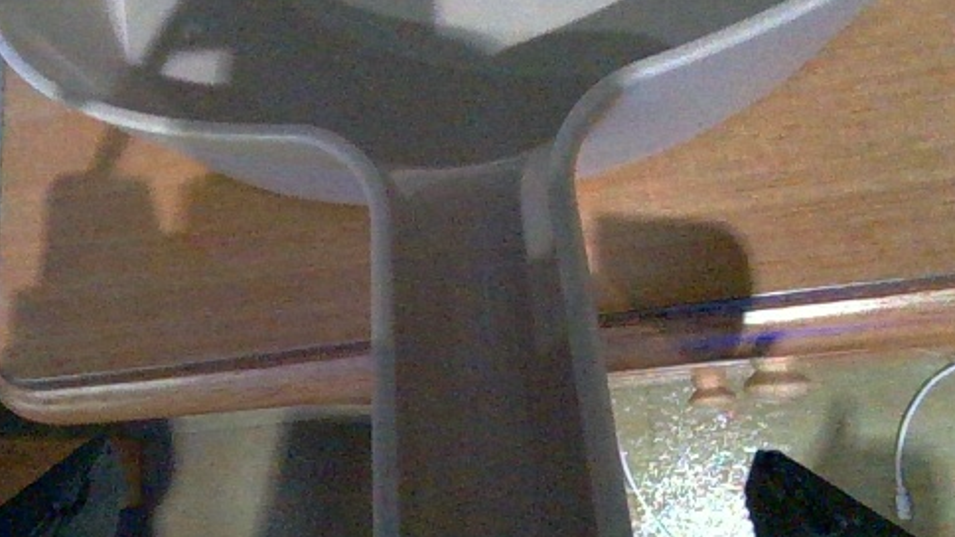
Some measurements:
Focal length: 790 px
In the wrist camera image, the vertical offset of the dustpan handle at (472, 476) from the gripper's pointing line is 0.2 cm down.
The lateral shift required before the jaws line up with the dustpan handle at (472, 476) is 0.6 cm right.
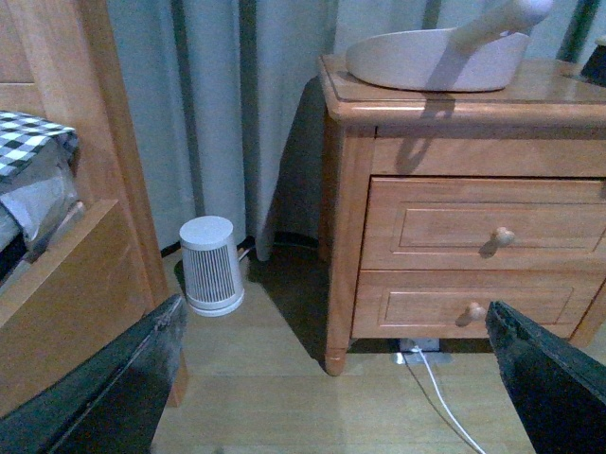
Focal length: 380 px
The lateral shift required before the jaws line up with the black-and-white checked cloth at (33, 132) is 25.6 cm left.
